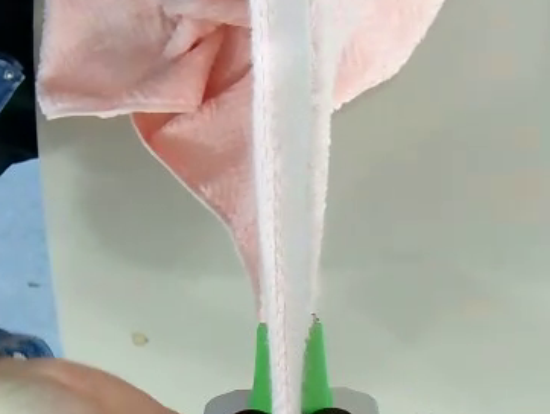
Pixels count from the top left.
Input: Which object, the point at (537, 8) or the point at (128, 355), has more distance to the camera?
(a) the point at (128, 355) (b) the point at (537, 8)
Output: a
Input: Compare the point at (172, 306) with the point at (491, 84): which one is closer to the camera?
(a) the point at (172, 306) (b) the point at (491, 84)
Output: b
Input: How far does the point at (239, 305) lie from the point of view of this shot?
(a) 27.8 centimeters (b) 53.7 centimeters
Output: b
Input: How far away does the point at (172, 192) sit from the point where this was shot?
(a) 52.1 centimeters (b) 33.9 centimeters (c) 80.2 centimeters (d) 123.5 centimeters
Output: a
